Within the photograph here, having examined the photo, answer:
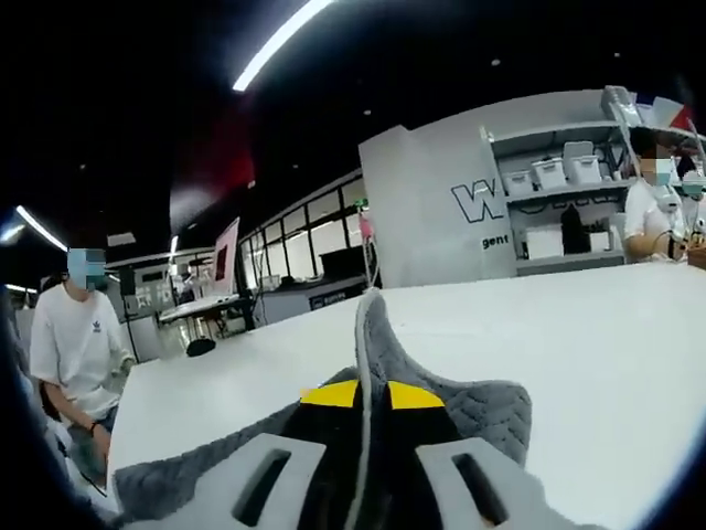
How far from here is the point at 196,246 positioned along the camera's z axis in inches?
190.80

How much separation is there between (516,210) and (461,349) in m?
2.429

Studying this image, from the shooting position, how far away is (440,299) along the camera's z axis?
2.426 feet

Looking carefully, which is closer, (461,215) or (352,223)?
(461,215)

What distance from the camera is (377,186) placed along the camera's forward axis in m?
2.854

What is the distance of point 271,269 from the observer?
18.372 feet

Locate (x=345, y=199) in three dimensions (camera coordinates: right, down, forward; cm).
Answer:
(-33.5, -137.0, 400.3)

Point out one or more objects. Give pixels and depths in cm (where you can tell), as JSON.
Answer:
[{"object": "towel", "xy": [480, 414], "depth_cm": 14.4}, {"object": "white wall", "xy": [430, 210], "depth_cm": 265.4}, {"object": "white shirt", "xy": [72, 341]}]

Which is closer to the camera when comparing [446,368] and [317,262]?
[446,368]

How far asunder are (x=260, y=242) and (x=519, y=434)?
6330mm

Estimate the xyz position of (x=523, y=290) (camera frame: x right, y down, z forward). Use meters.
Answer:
(0.480, 0.045, 0.587)

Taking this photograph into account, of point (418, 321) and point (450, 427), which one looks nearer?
point (450, 427)

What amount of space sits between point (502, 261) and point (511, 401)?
252.2cm

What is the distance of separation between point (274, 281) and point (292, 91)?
2510mm

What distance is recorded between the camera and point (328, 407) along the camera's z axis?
0.263 ft

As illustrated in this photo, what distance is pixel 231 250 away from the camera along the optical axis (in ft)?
2.196

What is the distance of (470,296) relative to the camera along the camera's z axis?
683 mm

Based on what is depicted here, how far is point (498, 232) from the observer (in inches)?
88.49
